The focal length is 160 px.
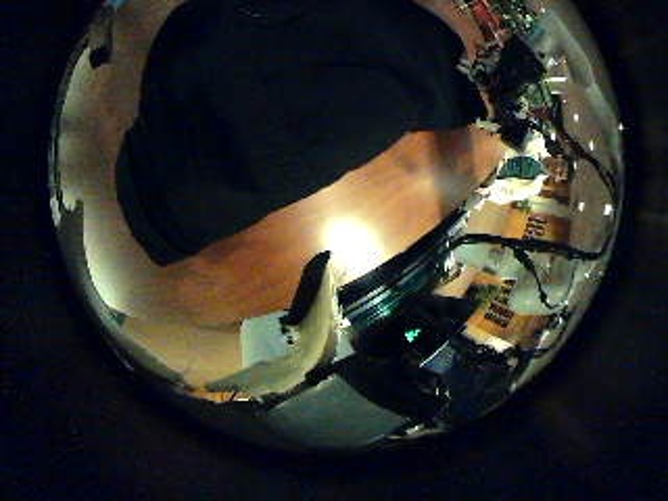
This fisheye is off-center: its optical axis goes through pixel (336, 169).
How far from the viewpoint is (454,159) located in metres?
0.257

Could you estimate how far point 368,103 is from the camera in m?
0.116

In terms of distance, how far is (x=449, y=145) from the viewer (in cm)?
24.8

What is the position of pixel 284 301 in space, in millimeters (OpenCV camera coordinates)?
(-61, 157, 146)

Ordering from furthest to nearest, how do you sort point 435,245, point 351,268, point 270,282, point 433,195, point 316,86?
1. point 435,245
2. point 433,195
3. point 351,268
4. point 270,282
5. point 316,86

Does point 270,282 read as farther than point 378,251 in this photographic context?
No

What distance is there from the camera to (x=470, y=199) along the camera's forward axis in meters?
0.752

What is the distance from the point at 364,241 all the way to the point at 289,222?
0.316 ft

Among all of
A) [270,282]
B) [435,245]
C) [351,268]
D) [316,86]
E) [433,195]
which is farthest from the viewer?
[435,245]

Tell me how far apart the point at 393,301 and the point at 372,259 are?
0.255 m

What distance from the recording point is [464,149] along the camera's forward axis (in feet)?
0.907

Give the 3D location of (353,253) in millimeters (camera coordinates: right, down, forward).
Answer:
(21, 104, 179)

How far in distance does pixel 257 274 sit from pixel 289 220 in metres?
0.071

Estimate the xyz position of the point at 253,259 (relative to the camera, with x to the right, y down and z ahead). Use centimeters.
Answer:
(-8.2, 9.0, 13.2)

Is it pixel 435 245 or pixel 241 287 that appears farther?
pixel 435 245

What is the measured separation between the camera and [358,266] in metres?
0.183

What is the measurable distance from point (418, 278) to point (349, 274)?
0.295 metres

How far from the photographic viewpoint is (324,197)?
0.159 metres

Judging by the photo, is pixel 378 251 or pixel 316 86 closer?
pixel 316 86

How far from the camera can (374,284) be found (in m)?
0.285

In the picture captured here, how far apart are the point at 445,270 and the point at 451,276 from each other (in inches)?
3.28

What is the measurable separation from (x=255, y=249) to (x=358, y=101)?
0.161 metres

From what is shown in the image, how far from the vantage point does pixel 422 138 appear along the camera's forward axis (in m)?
0.214
